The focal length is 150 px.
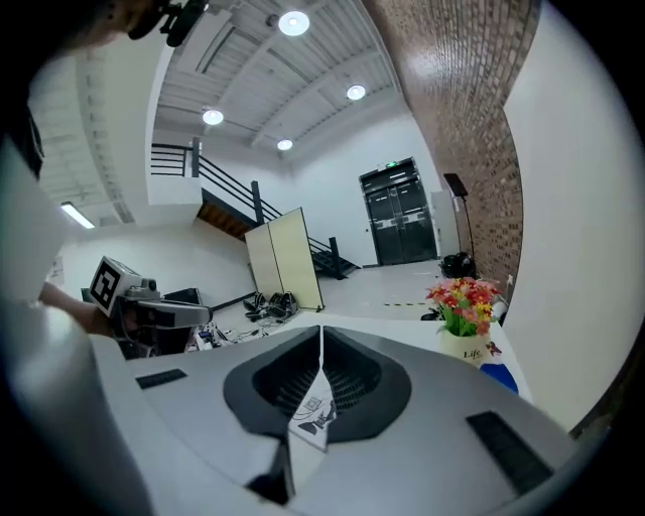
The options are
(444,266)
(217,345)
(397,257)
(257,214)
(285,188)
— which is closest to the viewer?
(217,345)

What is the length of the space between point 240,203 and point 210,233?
4.260ft

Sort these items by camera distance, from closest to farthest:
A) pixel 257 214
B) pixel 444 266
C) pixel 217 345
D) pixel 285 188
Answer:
1. pixel 217 345
2. pixel 444 266
3. pixel 257 214
4. pixel 285 188

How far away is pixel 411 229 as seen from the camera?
444.4 cm

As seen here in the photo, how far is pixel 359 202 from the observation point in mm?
5186

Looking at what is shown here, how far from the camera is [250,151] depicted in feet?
16.285

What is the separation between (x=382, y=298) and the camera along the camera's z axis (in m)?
2.513

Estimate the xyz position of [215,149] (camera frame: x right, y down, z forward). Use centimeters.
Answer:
(-358.0, -348.6, 384.2)

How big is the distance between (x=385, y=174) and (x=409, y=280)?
141.46 inches

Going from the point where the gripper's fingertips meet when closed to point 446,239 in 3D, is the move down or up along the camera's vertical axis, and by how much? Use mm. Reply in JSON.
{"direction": "up", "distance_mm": 413}

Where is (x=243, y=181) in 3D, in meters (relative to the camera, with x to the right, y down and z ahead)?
(-2.738, -2.499, 4.632)

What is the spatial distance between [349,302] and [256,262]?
2.235 metres

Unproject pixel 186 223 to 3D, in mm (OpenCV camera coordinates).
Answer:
(-3561, -806, 3169)

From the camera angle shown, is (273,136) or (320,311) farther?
(273,136)

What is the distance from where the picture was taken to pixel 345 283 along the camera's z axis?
4023 millimetres

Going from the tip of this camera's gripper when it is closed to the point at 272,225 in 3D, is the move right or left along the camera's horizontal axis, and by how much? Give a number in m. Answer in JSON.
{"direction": "left", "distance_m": 0.972}

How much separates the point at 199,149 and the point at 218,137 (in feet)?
7.413

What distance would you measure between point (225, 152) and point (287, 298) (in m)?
5.300

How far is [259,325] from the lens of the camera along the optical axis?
95.48 inches

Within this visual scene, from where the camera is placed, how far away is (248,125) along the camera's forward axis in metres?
4.203

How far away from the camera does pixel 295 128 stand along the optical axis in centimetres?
508.3

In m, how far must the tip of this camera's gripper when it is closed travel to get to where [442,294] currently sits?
0.337

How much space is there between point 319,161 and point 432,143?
4174 millimetres

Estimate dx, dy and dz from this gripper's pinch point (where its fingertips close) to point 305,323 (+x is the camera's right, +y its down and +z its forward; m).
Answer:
(-0.068, 0.262, 0.546)

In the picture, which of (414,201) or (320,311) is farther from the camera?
(414,201)

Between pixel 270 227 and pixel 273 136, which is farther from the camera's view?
pixel 273 136

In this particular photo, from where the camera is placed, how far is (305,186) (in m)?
6.207
